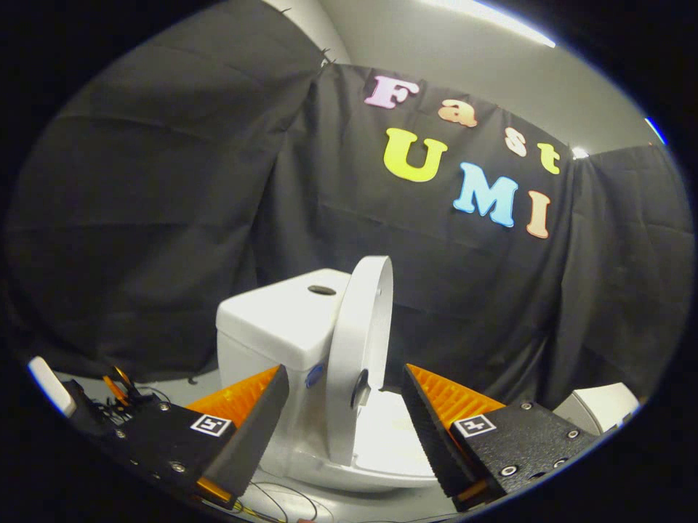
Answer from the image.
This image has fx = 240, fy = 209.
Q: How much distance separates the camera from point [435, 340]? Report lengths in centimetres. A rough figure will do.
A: 104
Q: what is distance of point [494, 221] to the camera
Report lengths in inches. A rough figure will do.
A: 40
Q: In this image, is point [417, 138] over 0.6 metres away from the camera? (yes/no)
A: yes
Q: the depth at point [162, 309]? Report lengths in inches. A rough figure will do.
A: 26
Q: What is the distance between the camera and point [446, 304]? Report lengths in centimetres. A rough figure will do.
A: 103
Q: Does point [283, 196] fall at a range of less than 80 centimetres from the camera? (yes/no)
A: no
